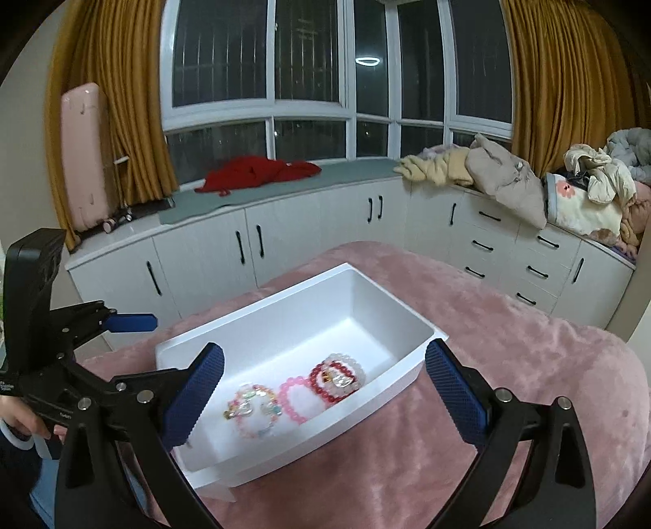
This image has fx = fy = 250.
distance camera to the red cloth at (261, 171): 41 inches.
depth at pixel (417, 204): 56 inches.
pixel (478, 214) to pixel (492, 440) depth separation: 42 inches.
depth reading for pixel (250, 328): 12 inches.
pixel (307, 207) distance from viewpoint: 40 inches.
